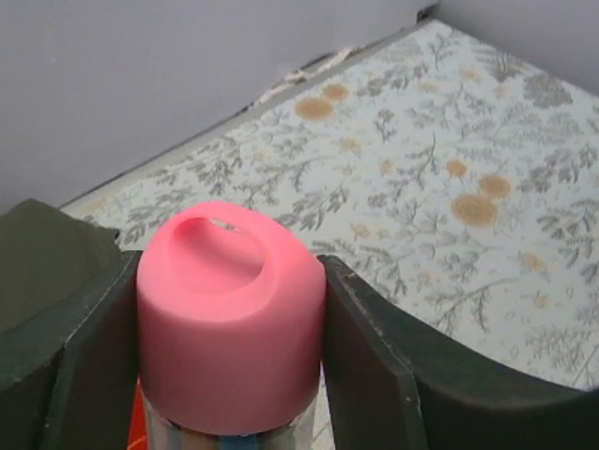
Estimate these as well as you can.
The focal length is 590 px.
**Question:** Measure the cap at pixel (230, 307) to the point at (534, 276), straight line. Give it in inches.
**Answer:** approx. 17.2 inches

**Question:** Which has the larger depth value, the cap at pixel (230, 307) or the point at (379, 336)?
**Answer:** the cap at pixel (230, 307)

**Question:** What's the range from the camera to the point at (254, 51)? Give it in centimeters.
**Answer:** approx. 63.0 centimeters

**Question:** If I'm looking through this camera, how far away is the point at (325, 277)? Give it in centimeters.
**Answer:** approx. 12.8 centimeters

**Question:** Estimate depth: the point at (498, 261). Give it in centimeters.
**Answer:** approx. 51.1 centimeters

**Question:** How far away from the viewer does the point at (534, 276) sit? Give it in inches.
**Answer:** approx. 19.8 inches

